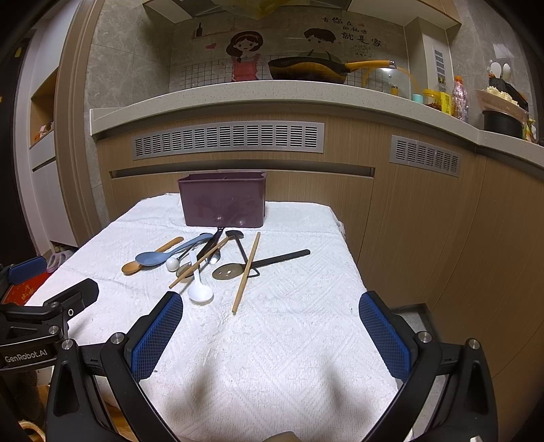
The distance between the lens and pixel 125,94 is 24.0 in.
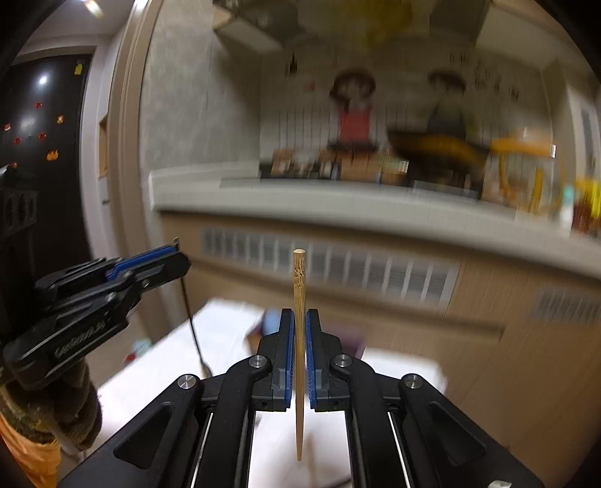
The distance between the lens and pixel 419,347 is 15.9 in.
